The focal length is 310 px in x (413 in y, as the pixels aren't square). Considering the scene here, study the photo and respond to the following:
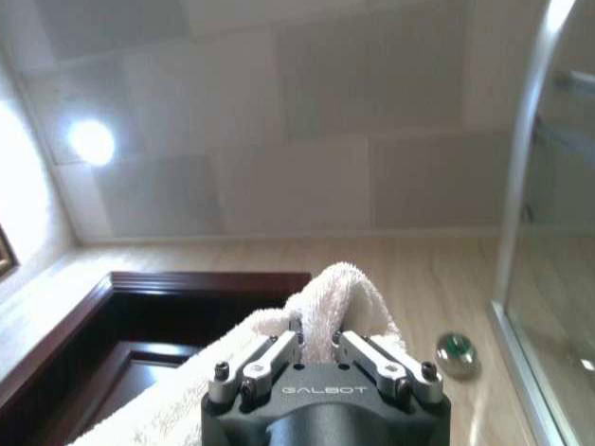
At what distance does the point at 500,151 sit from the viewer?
3.309 ft

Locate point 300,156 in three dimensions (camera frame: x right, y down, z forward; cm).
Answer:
(1.2, -18.6, 115.7)

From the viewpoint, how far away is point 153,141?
1.26 meters

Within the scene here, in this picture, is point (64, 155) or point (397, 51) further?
point (64, 155)

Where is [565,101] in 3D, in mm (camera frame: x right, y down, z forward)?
(501, -170, 578)

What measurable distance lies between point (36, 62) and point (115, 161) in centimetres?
40.2

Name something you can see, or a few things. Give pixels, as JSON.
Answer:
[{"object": "towel", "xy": [337, 294]}]

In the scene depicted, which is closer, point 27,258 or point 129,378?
point 129,378

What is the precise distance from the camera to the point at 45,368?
931 mm

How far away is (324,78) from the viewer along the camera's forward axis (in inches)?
41.25

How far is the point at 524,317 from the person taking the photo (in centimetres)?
72.0

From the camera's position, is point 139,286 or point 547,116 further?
point 139,286

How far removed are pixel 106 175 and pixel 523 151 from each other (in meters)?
1.51

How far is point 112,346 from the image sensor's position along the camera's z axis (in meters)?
1.12

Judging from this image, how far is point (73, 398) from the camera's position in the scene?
3.193 feet

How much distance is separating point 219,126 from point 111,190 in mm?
615

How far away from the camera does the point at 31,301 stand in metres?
1.23

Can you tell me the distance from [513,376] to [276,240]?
85.8 cm
